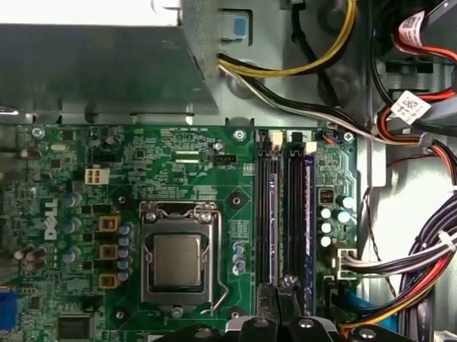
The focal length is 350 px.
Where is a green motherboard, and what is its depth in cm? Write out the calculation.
Pixel: (106, 166)
Opposite edges: (1, 247), (355, 247)
Size in pixels = 355 - 1 = 354 px
Real size ~ 23.0 cm
Depth = focal length * real size / size in pixels = 350 * 23.0 / 354 = 22.7 cm
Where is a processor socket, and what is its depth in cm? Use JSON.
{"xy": [178, 258], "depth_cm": 22.5}
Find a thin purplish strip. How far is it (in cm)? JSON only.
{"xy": [274, 210], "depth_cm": 22.7}
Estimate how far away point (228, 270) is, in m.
0.232
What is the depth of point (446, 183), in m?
0.254
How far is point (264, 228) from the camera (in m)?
0.227
